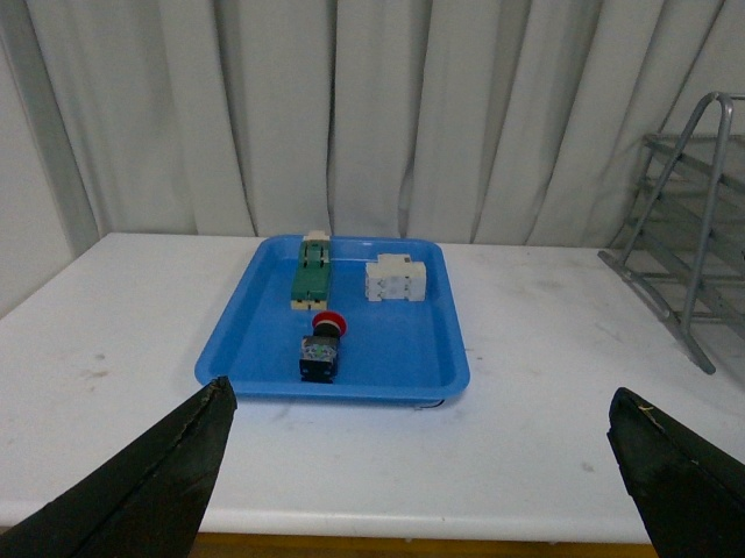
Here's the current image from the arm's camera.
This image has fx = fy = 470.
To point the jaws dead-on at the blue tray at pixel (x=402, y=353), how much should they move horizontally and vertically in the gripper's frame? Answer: 2.5 centimetres right, then 25.3 centimetres down.
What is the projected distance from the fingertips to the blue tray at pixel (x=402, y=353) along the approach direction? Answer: 33.0 centimetres forward.
